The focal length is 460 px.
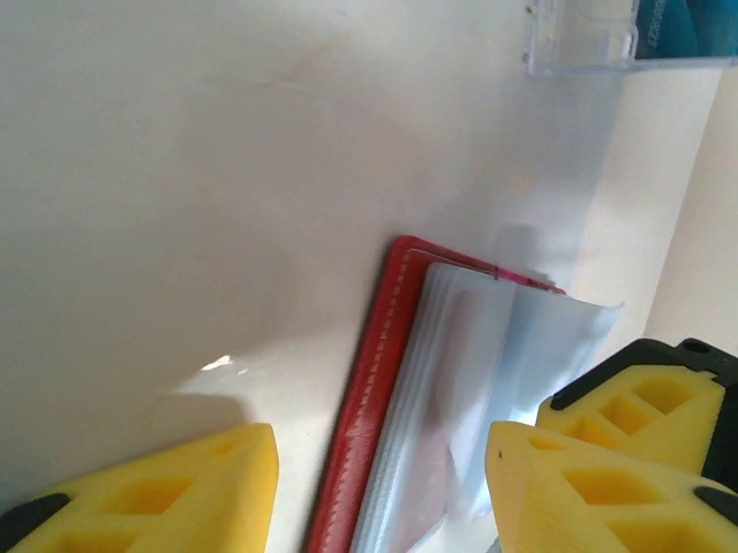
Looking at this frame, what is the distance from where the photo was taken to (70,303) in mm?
62

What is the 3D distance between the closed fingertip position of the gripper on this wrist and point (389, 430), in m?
0.03

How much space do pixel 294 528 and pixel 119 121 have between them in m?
0.10

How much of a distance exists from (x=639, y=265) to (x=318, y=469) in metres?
0.43

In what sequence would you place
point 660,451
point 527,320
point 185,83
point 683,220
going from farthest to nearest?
point 683,220
point 527,320
point 660,451
point 185,83

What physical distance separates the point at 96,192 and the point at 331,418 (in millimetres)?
77

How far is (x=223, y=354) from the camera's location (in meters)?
0.08

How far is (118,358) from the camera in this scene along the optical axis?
0.225ft

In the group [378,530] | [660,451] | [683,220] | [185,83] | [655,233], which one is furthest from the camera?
[683,220]

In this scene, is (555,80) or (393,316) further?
(555,80)

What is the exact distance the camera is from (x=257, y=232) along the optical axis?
0.271 feet

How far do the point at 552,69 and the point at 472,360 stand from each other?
10.8 centimetres

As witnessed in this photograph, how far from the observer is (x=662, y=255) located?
0.56 m

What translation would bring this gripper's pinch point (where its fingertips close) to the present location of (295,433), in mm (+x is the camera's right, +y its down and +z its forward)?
(-19, 2, 12)

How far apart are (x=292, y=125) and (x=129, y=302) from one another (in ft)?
0.14

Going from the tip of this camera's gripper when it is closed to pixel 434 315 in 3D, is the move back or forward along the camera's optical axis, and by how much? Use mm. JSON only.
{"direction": "forward", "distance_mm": 27}

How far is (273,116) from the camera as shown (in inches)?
3.11

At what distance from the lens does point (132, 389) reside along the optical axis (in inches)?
2.82

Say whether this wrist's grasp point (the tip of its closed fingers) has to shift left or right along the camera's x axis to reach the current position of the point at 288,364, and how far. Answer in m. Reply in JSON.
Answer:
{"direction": "left", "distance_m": 0.019}

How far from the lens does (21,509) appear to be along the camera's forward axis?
60mm

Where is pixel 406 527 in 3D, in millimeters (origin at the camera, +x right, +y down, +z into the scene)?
(11, 77, 138)

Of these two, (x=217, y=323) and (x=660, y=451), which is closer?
(x=217, y=323)

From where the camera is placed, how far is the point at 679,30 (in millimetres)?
137

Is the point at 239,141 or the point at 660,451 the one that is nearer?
the point at 239,141

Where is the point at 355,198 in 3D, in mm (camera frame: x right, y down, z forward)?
(-3, -17, 101)

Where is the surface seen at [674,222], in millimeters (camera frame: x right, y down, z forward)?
(383, -67, 566)

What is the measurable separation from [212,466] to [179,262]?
33mm
